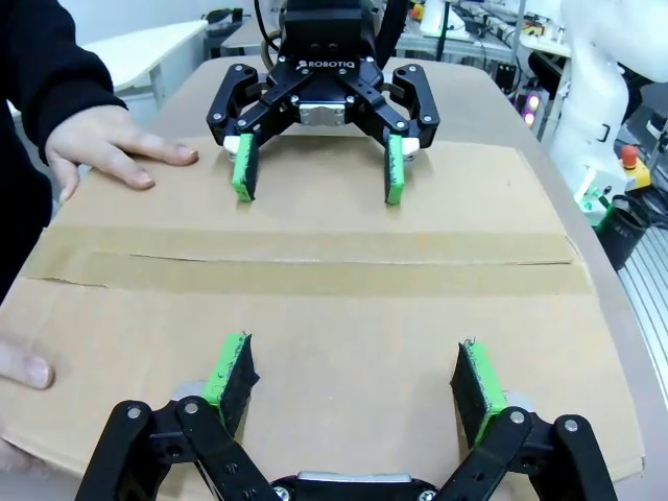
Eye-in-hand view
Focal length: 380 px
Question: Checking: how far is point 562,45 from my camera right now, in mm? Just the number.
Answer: 1532

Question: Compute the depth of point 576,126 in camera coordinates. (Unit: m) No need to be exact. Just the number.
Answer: 0.53

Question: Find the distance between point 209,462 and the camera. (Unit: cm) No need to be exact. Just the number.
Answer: 8

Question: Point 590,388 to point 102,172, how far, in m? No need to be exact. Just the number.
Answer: 0.35

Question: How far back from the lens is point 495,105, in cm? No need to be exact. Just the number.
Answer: 58

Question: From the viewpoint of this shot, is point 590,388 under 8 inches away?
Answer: Yes

